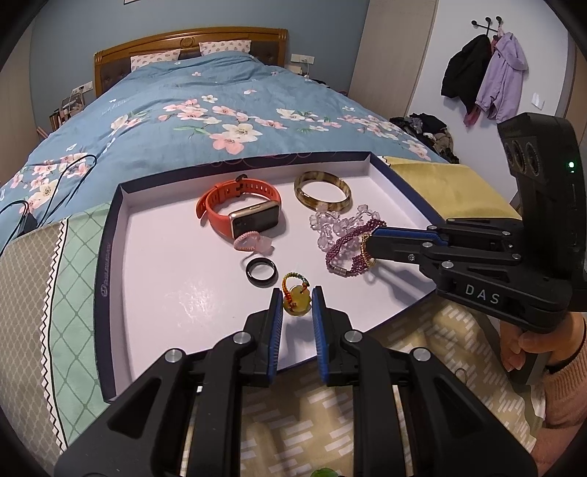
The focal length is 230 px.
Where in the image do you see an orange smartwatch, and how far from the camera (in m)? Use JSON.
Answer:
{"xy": [242, 211], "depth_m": 0.166}

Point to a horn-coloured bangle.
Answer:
[322,191]

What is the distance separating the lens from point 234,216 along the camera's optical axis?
0.162 meters

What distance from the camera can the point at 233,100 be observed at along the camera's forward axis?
2.320 feet

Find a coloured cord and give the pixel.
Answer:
(295,299)

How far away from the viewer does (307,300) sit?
12.8 centimetres

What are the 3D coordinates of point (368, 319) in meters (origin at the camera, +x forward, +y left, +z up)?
(0.149, -0.052, -0.060)

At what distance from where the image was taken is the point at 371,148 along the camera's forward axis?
56.6 centimetres

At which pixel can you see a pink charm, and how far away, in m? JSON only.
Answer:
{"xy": [253, 243], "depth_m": 0.169}

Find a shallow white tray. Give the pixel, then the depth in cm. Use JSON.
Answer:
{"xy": [154, 294], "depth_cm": 13.5}

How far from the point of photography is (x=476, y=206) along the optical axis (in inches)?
11.75

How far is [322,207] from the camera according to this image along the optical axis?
0.209 m

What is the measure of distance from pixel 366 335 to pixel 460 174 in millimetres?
483

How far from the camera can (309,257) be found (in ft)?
0.590

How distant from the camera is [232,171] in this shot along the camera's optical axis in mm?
213

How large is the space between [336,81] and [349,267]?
2640mm

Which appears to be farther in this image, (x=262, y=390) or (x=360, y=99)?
(x=360, y=99)

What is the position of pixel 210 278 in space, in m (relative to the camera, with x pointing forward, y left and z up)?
(0.152, 0.062, -0.030)

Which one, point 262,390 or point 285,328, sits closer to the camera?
point 262,390

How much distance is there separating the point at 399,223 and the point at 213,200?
0.193 metres

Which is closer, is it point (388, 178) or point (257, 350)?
point (257, 350)

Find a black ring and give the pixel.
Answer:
(261, 270)

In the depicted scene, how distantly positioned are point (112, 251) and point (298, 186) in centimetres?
18.5
